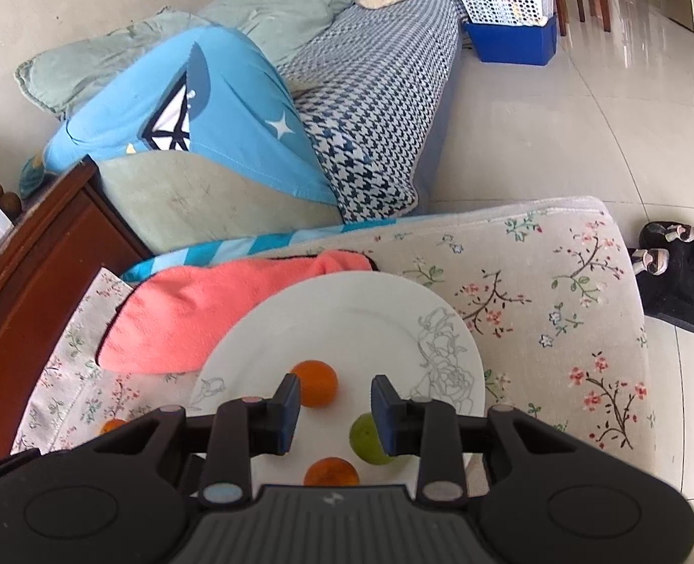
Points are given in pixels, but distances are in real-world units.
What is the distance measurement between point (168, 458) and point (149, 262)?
470 millimetres

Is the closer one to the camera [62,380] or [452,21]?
[62,380]

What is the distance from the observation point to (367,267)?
0.972 feet

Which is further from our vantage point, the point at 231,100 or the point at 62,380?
the point at 62,380

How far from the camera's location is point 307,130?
388mm

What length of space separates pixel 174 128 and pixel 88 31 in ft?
2.543

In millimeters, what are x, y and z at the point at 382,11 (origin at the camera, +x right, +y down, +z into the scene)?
(131, -940, 1043)

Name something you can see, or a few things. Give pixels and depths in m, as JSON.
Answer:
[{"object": "coral-pink folded towel", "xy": [207, 310], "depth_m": 0.315}, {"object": "round white plate", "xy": [348, 310], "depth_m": 0.274}]

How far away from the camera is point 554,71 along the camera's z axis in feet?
3.759

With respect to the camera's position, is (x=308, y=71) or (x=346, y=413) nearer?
(x=346, y=413)

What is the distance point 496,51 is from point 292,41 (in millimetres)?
915

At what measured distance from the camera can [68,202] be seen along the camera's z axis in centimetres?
39.0

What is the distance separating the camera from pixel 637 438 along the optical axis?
0.147 m

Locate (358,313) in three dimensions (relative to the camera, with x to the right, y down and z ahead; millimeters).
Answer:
(8, 22, 269)

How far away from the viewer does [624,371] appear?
175 mm

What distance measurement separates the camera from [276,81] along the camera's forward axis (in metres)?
0.311

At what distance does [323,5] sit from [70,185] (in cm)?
118.4

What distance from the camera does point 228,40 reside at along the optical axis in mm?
271
